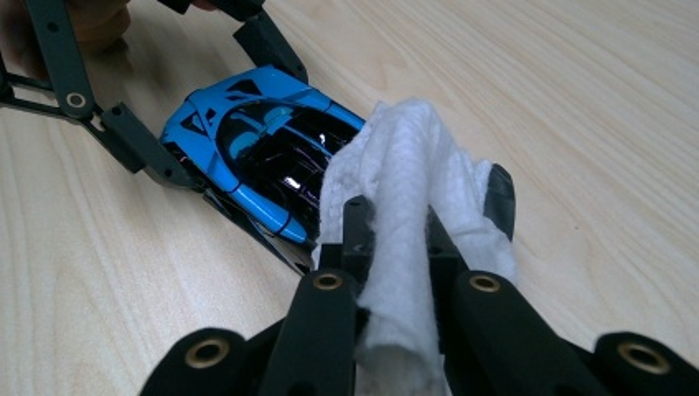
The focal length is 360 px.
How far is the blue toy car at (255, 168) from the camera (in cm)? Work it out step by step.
Actual size ≈ 6.5 cm
Opposite edges: (225, 214), (310, 87)
Size in the image = √((310 − 225)² + (214 − 87)²) = 153 px
Depth = focal length × actual size / size in the image = 360 × 6.5 / 153 = 15.3 cm
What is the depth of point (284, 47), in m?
0.166
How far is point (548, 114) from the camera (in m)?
0.186
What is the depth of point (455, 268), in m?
0.074
